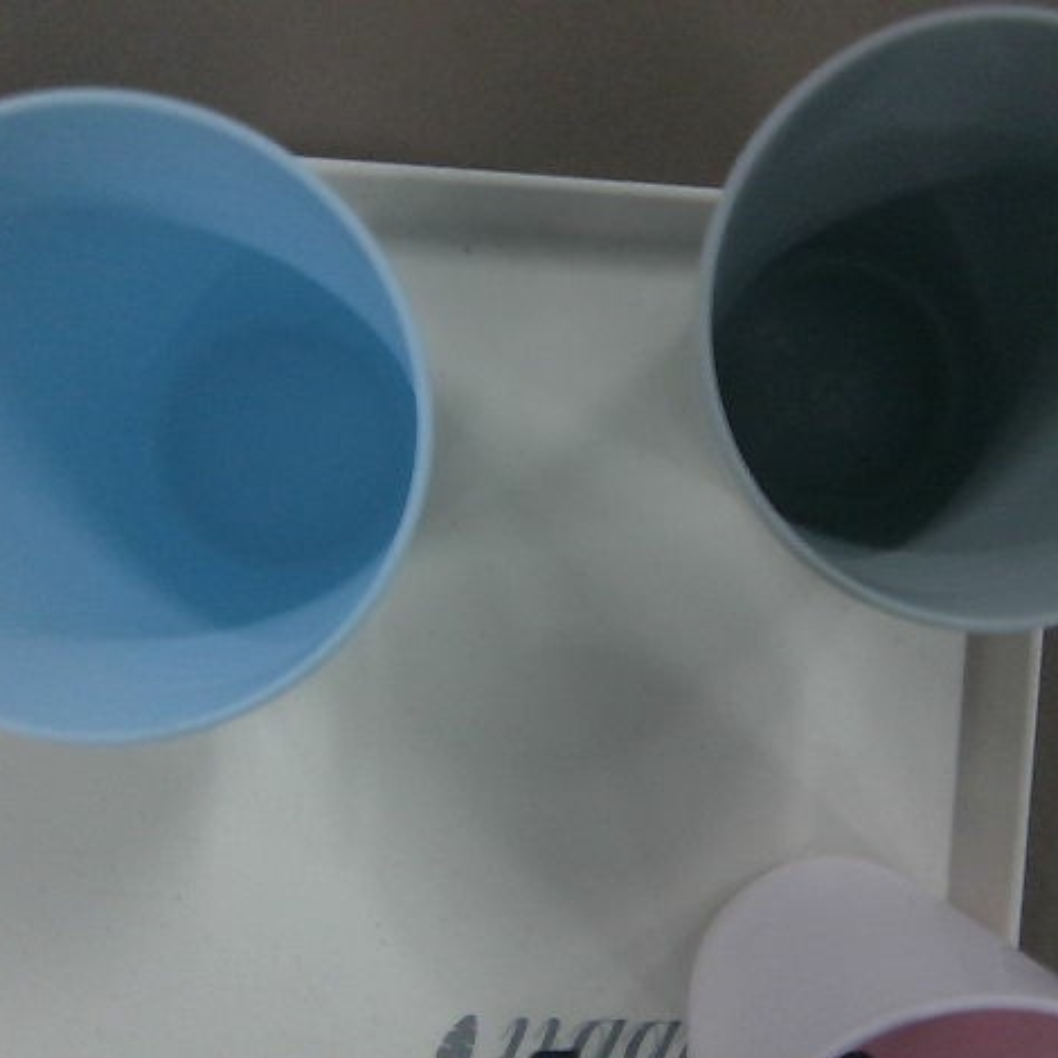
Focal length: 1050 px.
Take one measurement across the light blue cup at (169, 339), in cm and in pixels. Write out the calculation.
Physical size ≈ 7.4 cm
Endpoints: (169, 102), (169, 732)
Apparent size = 732 - 102 = 630 px
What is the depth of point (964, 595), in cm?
14.4
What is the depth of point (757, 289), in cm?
20.7
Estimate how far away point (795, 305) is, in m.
0.208
